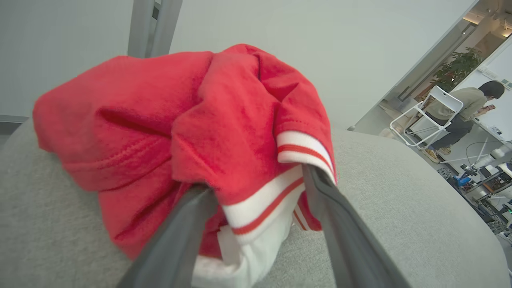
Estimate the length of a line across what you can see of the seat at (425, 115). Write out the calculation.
Physical size ≈ 45.3 cm
Opposite edges: (415, 105), (441, 130)
Size in the image = √((441 - 415)² + (130 - 105)²) = 36 px
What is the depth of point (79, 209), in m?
0.133
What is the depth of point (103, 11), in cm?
34.6
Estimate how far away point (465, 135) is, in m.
2.549
